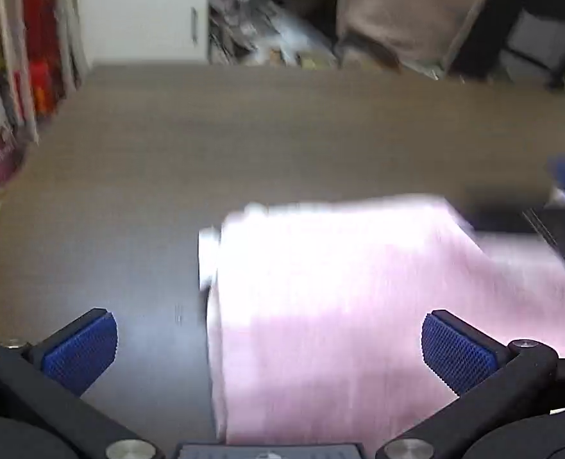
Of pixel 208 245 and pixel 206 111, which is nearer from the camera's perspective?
pixel 208 245

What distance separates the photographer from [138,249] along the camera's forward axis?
0.26m

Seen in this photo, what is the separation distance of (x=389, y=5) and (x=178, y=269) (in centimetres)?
88.5

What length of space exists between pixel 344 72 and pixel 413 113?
0.349 feet

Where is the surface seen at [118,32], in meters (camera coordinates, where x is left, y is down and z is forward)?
(0.491, -0.588, 1.298)

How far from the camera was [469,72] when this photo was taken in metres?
0.83

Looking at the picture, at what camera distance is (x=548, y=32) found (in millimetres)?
800

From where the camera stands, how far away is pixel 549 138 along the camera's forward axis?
0.42 metres

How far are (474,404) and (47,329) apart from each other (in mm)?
197

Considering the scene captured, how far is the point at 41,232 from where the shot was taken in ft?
0.85

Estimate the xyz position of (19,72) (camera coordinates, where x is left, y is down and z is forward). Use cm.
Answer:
(80.0, -46.9, 124.6)

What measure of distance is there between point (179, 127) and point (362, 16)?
2.582 feet

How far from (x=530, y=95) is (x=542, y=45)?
0.45 meters

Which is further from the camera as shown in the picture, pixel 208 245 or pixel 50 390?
pixel 208 245

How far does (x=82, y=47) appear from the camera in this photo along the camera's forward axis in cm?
131.0

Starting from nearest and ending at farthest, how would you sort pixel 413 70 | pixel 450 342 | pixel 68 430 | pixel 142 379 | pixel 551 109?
pixel 68 430
pixel 450 342
pixel 142 379
pixel 551 109
pixel 413 70

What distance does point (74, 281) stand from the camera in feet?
0.77

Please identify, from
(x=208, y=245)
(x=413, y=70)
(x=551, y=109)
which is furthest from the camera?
(x=413, y=70)

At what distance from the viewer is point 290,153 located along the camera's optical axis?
0.35m

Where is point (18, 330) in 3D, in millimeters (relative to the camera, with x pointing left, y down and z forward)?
(127, 51, 204)

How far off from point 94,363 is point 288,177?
0.23 meters

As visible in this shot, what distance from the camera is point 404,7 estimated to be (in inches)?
35.96

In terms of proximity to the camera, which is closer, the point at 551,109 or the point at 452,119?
the point at 452,119
